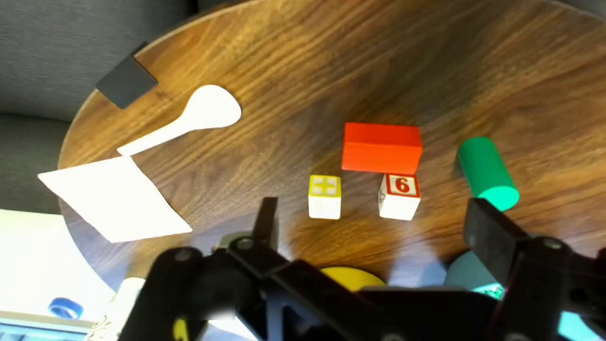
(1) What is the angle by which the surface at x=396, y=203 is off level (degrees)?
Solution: 5 deg.
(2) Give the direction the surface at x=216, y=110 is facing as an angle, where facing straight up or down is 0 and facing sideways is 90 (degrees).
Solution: 1 deg.
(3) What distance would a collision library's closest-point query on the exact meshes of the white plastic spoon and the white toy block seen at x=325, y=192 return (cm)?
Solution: 9 cm.
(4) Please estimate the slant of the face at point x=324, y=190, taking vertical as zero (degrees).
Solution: 1 deg.
